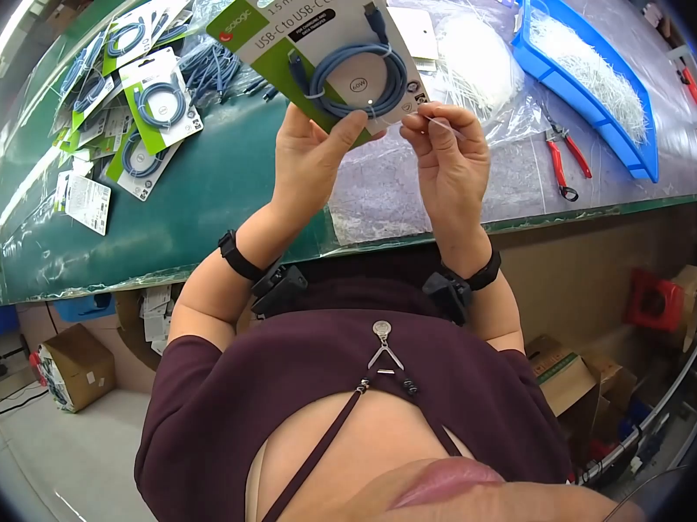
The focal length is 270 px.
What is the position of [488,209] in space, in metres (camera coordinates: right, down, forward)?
(0.201, -0.072, 0.341)

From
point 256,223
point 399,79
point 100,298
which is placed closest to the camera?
point 399,79

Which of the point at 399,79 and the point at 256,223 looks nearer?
the point at 399,79

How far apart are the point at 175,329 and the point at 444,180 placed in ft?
1.081

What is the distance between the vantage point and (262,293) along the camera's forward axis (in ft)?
0.926

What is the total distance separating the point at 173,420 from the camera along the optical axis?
0.427 feet

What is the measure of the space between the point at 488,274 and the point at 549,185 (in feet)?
0.746

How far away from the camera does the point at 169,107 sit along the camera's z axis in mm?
294

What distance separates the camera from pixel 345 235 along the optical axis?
0.356 metres

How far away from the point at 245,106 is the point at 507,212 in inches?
16.69

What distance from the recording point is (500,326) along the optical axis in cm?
30.2

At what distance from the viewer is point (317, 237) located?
0.359 m

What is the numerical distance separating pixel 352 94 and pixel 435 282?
208 millimetres

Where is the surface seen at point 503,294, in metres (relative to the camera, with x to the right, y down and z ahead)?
(0.199, 0.044, 0.300)

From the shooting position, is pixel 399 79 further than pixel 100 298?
No

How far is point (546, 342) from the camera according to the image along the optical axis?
3.579 ft

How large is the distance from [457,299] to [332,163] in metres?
0.196

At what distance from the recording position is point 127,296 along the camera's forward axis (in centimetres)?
74.1

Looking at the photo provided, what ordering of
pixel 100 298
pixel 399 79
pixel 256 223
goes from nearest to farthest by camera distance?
1. pixel 399 79
2. pixel 256 223
3. pixel 100 298

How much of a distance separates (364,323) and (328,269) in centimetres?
15.8

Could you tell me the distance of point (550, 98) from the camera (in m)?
0.307

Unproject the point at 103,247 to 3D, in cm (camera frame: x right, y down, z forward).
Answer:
(-49.9, -2.5, 37.4)

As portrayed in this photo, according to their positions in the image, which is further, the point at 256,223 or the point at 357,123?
the point at 256,223
